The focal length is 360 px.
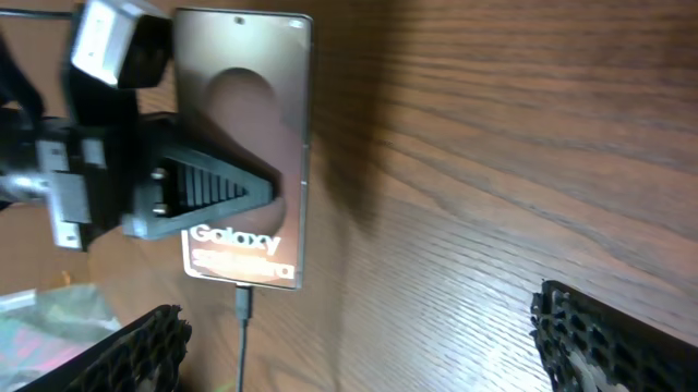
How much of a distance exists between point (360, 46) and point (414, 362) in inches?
8.65

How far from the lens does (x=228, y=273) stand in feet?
0.731

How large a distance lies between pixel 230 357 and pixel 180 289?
0.140 m

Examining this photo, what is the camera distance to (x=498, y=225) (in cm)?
19.3

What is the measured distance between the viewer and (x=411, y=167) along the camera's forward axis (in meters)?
0.226

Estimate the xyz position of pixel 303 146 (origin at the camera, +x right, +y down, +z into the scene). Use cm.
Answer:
(-2.3, -2.6, 19.4)

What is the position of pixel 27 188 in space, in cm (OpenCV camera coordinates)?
(-17.3, -0.3, 19.0)

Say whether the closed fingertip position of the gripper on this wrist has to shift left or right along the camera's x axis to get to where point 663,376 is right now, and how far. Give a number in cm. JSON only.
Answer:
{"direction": "right", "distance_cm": 5.3}

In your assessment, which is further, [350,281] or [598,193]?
[350,281]

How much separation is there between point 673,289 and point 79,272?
3.614 ft

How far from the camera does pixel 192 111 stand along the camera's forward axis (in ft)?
0.643

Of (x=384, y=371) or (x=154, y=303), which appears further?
(x=154, y=303)

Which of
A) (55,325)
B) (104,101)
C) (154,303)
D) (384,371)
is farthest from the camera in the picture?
(55,325)

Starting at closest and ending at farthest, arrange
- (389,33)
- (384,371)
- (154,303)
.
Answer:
1. (389,33)
2. (384,371)
3. (154,303)

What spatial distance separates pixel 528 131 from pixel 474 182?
0.125ft

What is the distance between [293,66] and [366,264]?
146mm

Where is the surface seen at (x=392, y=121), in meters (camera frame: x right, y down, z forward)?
(0.030, -0.048, 0.233)

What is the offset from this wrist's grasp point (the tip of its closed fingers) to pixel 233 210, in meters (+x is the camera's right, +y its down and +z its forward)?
(-0.062, -0.026, 0.103)

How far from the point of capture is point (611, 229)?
0.159 metres

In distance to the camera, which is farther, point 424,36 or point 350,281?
point 350,281

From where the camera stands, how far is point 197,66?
188 mm

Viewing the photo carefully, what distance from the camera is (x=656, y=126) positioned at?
0.146 m

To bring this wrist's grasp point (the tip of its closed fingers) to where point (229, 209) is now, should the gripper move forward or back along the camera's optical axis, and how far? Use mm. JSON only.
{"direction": "forward", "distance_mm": 103}

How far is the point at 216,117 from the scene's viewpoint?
0.195 metres

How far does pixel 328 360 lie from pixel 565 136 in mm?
244

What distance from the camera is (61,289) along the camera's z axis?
2.817ft

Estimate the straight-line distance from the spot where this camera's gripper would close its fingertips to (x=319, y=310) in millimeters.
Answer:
217
